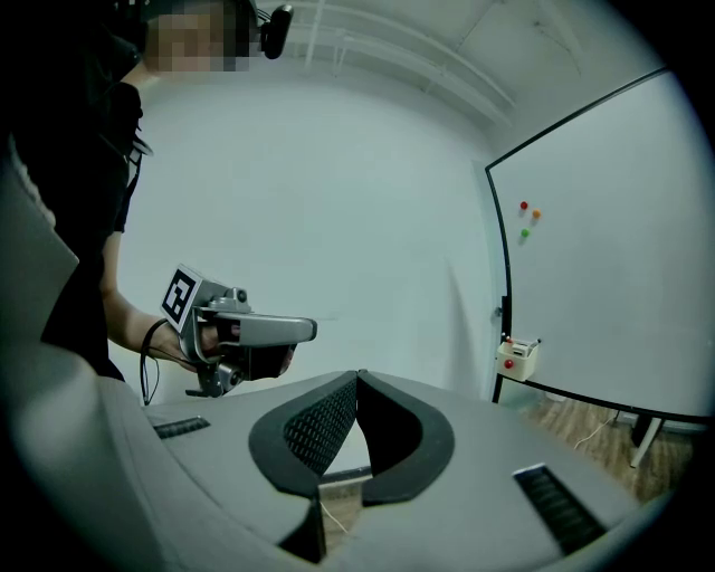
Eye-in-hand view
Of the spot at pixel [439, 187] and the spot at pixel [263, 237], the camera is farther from the spot at pixel [439, 187].
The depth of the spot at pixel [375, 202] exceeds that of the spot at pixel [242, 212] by 21 cm.
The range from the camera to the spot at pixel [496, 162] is 52 cm.
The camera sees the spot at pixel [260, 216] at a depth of 72 cm.
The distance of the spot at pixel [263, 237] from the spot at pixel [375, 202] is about 63 cm.
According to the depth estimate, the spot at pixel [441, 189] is 109 cm from the camera.
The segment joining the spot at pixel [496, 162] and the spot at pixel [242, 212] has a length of 120 cm.
